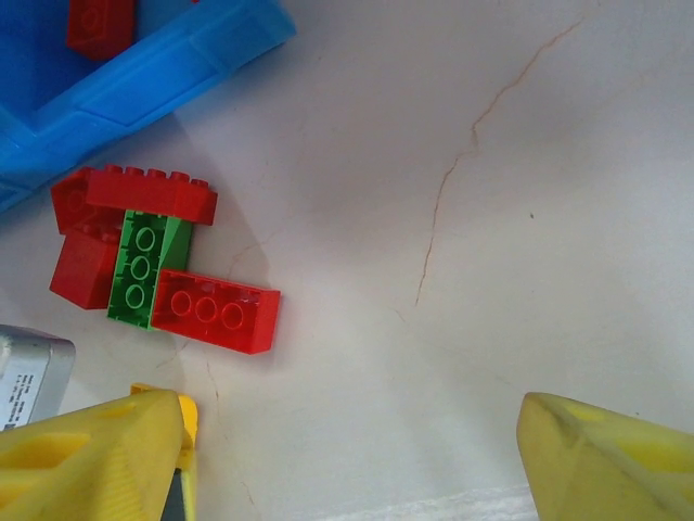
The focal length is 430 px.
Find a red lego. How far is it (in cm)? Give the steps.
Position in the image: (218, 312)
Edges: (209, 342), (221, 280)
Size in the image = sqrt((221 - 209)^2 + (342 - 280)^2) = 63 px
True size ≈ 3.2 cm
Depth = focal length * true size / size in the image = 430 * 3.2 / 63 = 21.8 cm
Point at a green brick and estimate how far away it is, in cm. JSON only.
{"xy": [155, 241], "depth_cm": 23.0}
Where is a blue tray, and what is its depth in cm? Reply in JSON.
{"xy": [68, 103], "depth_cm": 21.0}
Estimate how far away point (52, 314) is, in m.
0.281
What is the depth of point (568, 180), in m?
0.184
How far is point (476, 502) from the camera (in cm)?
18.7
